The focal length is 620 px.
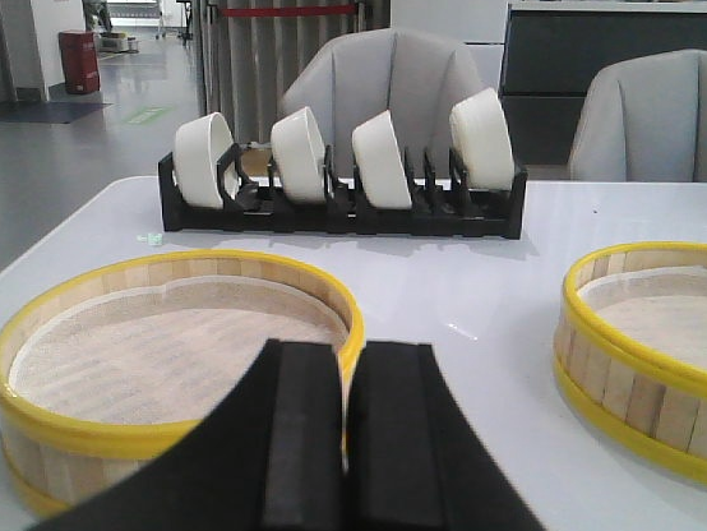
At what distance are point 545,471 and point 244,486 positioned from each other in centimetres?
33.5

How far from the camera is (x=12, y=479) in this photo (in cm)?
35.3

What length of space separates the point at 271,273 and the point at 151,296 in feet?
0.309

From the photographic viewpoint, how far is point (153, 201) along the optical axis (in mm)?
812

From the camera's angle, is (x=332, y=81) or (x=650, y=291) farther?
(x=332, y=81)

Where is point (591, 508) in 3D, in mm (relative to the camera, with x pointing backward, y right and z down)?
(-346, 128, 131)

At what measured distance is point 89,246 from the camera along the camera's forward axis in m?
0.667

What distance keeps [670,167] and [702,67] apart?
0.606 ft

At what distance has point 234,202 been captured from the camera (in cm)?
70.8

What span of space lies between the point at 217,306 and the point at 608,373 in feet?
0.928

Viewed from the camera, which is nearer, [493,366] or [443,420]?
[443,420]

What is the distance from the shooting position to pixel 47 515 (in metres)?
0.328

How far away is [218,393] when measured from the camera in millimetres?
394

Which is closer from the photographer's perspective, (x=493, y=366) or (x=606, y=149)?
(x=493, y=366)

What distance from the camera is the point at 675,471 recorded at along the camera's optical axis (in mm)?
368

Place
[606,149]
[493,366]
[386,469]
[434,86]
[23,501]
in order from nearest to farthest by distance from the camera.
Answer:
[386,469] < [23,501] < [493,366] < [606,149] < [434,86]

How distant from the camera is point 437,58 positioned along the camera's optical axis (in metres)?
1.485

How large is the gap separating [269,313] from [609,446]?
25.0 cm

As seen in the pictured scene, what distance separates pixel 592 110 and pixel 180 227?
0.704 m

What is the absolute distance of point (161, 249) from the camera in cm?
66.4

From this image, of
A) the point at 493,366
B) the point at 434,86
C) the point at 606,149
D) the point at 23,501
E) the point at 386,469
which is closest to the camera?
the point at 386,469

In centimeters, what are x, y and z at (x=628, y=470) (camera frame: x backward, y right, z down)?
(-37.3, 16.0, 11.9)

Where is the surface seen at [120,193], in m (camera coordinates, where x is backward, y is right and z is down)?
(-0.837, -0.313, -0.097)
